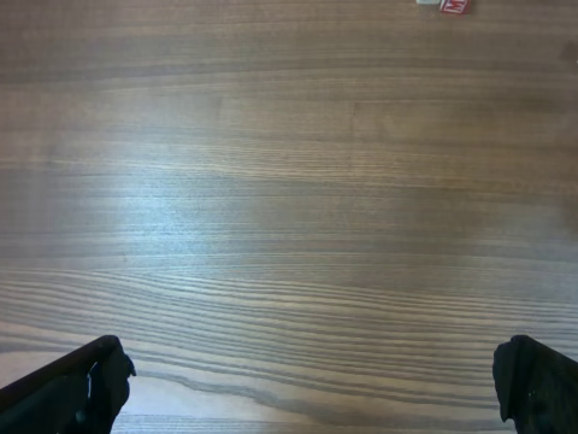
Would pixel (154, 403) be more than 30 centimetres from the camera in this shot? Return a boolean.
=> True
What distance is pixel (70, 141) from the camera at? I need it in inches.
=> Roughly 20.0 inches.
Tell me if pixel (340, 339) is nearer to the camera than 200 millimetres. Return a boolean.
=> False
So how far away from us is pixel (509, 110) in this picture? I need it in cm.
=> Roughly 45.9 centimetres.
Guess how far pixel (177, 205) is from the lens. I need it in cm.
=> Roughly 48.0 centimetres.
